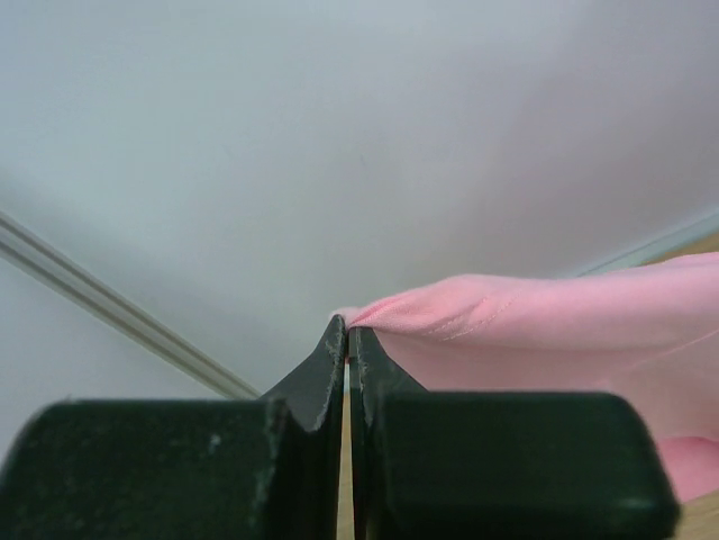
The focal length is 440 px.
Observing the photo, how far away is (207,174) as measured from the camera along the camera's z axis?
506 mm

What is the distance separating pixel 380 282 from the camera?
67.6 cm

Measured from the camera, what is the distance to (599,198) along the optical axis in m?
0.64

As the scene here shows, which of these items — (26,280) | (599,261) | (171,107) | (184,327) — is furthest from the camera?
(599,261)

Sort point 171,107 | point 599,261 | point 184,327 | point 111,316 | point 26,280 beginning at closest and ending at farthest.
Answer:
point 171,107
point 26,280
point 111,316
point 184,327
point 599,261

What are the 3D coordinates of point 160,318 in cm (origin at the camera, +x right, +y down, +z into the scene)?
(-29.4, 6.8, 64.4)

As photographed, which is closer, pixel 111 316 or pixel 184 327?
pixel 111 316

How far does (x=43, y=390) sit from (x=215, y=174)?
297 mm

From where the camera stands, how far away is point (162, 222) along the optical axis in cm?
53.7

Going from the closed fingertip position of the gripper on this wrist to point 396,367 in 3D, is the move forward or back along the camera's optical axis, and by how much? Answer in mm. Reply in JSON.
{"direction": "back", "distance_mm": 49}

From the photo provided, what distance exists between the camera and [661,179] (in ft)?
2.08

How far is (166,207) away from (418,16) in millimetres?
350

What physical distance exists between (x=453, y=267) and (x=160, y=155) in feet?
1.42

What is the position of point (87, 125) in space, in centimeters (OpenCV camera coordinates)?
(-27.9, -15.0, 44.5)

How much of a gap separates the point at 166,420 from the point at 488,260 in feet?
2.25

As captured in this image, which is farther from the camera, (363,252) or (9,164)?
(363,252)

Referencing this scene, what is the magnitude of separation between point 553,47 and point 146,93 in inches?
17.02

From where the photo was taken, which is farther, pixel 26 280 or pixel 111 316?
pixel 111 316

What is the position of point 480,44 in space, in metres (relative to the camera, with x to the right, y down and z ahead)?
(0.127, -0.241, 0.463)

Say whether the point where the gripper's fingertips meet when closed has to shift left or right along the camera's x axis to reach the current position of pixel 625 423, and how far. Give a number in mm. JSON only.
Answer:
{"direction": "right", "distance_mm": 24}

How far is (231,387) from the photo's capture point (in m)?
0.76

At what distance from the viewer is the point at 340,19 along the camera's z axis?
424 mm

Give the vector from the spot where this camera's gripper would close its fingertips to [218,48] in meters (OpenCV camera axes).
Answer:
(-0.133, -0.233, 0.272)

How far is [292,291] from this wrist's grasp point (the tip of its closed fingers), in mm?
516

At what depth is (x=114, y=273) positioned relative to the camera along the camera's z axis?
0.57 metres

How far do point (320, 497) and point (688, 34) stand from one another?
65.0 centimetres

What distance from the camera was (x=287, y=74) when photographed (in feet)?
1.47
